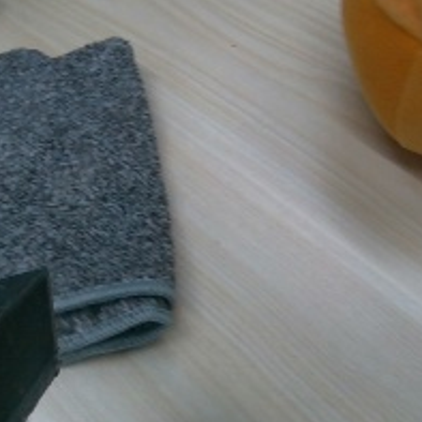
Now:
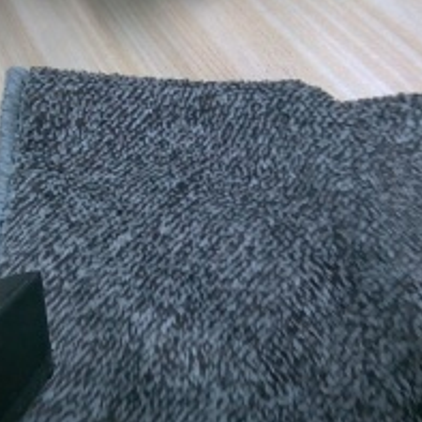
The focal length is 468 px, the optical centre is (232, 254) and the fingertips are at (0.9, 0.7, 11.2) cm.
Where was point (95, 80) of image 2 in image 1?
out of view
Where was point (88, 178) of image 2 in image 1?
out of view
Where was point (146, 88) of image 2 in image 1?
out of view
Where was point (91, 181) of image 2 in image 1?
out of view
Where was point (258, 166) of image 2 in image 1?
[8, 103]
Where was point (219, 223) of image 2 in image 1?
out of view
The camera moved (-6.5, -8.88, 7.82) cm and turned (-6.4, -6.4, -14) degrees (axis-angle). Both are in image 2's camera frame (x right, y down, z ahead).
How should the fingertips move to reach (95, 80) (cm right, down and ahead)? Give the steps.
Match in image 1: out of view, so can't triangulate
Estimated depth ≈ 15.0 cm
Right of the camera = (x - centre x) × depth / focal length = (95 - 232) × 15.0 / 468 = -4.4 cm
Down from the camera = (y - centre y) × depth / focal length = (80 - 254) × 15.0 / 468 = -5.6 cm
From the fingertips = (right, down, depth) - fingertips = (-4.4, -5.6, 15.0) - (0.9, 0.7, 11.2) = (-5.3, -6.3, 3.8) cm
Between the fingers? no
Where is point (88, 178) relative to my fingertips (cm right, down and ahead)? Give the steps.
Match in image 1: out of view, so can't triangulate
Estimated depth ≈ 13.8 cm
Right of the camera = (x - centre x) × depth / focal length = (88 - 232) × 13.8 / 468 = -4.2 cm
Down from the camera = (y - centre y) × depth / focal length = (178 - 254) × 13.8 / 468 = -2.2 cm
From the fingertips = (right, down, depth) - fingertips = (-4.2, -2.2, 13.8) - (0.9, 0.7, 11.2) = (-5.1, -2.9, 2.6) cm
Between the fingers? no
